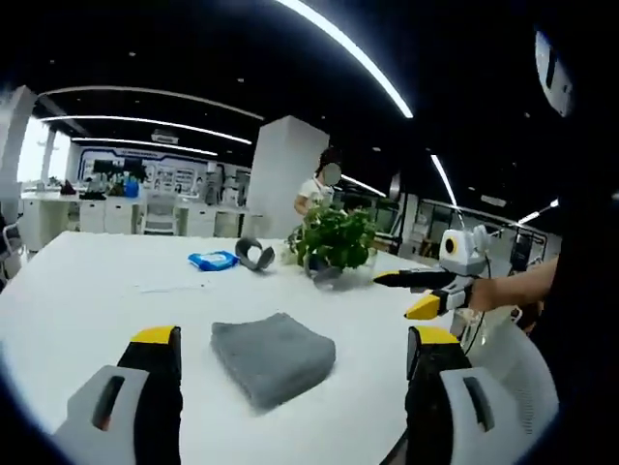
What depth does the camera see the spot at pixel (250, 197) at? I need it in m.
Roughly 4.015 metres.

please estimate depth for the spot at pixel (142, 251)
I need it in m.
Roughly 0.627 metres.

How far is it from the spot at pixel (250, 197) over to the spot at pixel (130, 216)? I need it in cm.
Roughly 247.1 centimetres.

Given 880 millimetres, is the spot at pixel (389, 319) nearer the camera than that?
Yes.

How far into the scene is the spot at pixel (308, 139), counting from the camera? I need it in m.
Roughly 3.593 metres.

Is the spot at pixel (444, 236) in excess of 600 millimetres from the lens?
No.

